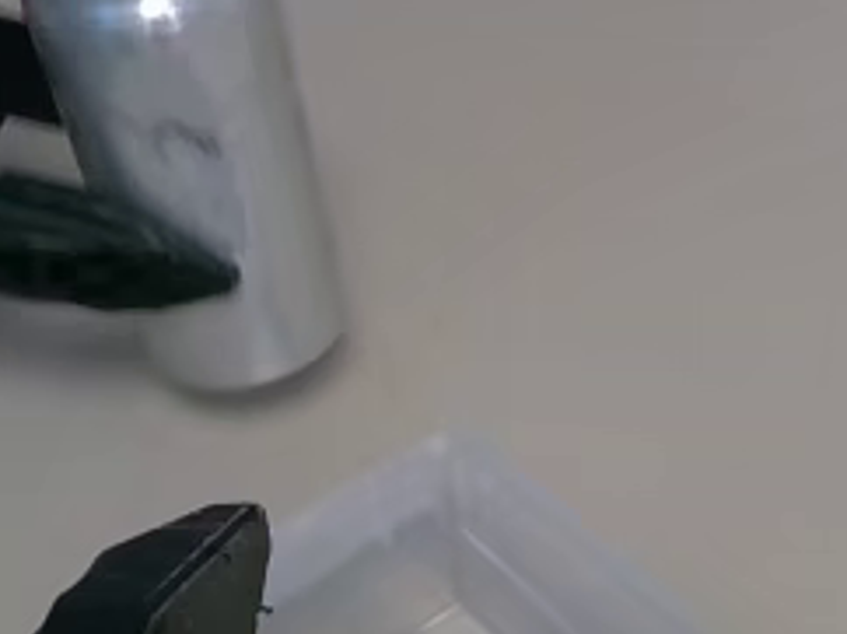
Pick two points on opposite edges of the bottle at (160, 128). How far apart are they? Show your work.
Physical span ≈ 5.5 cm
Edges: (73, 150), (294, 95)
Span in pixels = √((294 − 73)² + (150 − 95)²) = 228 px
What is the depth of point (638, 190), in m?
0.45
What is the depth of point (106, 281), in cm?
34.1
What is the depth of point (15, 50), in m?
0.36
